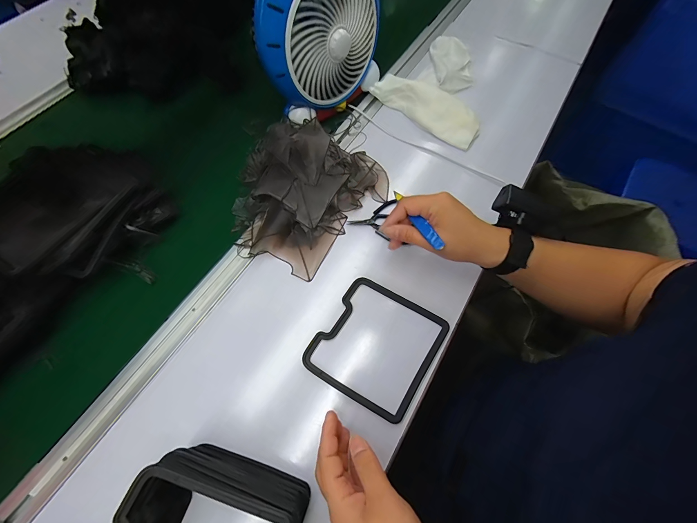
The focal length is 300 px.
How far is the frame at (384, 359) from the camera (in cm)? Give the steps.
Opposite edges: (314, 335), (414, 394)
True span ≈ 15.4 cm
Span in the image = √((414 − 314)² + (394 − 335)²) = 116 px
Depth = focal length × true span ÷ span in the image = 300 × 15.4 ÷ 116 = 39.8 cm
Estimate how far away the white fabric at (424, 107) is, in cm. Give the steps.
Opposite edges: (383, 77), (477, 135)
True span ≈ 20.3 cm
Span in the image = √((477 − 383)² + (135 − 77)²) = 110 px
Depth = focal length × true span ÷ span in the image = 300 × 20.3 ÷ 110 = 55.4 cm
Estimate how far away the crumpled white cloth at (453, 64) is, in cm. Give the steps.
Opposite edges: (441, 35), (457, 92)
True span ≈ 12.1 cm
Span in the image = √((457 − 441)² + (92 − 35)²) = 59 px
Depth = focal length × true span ÷ span in the image = 300 × 12.1 ÷ 59 = 61.5 cm
